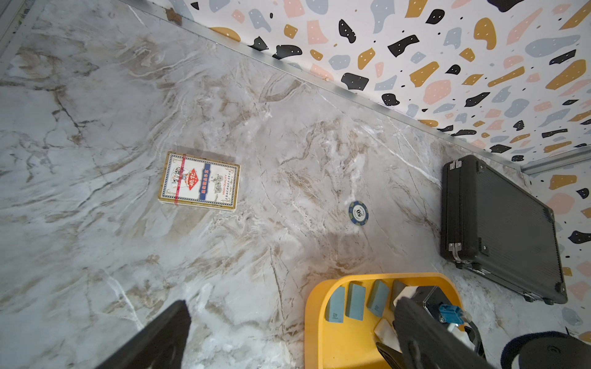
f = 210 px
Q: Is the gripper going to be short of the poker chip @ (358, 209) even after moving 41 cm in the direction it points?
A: No.
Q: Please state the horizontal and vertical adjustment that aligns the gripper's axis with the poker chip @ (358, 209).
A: Move 113 mm right and 98 mm down.
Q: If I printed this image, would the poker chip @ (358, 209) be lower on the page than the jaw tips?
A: No.
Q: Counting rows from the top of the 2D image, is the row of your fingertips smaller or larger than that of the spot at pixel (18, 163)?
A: The row number is larger for the fingertips.
